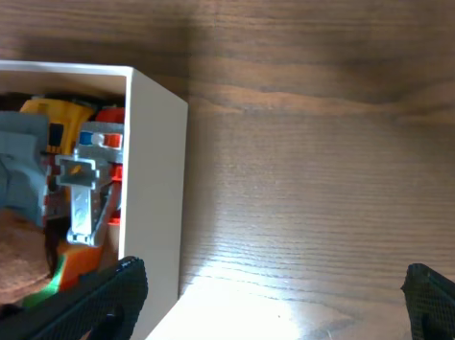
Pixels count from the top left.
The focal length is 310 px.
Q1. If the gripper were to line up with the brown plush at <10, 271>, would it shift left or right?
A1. Left

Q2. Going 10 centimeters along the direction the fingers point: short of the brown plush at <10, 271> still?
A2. No

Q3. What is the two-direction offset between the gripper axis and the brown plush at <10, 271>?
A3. Left by 16.6 centimeters and down by 6.7 centimeters

